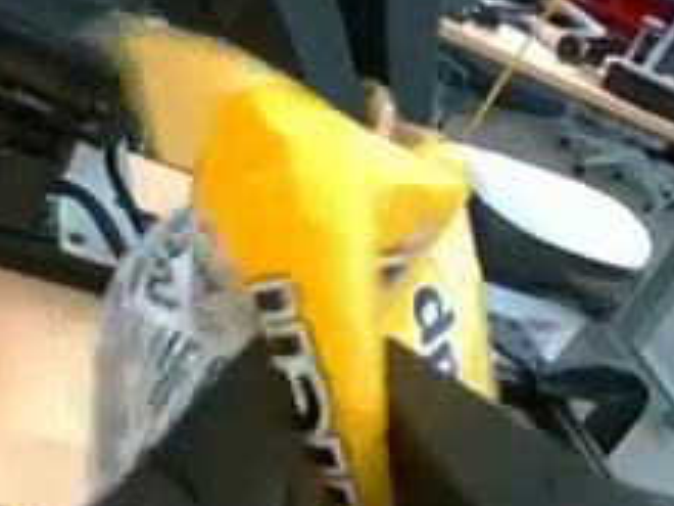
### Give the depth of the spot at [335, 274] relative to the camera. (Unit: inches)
3.6 in

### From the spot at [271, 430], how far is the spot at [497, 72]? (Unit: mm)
2213 mm

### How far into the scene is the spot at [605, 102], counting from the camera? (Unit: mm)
2393 mm

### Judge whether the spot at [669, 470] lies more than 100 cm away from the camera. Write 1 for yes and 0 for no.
1

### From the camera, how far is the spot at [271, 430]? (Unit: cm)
8.1 cm

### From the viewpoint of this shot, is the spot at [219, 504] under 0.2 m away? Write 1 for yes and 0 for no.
1

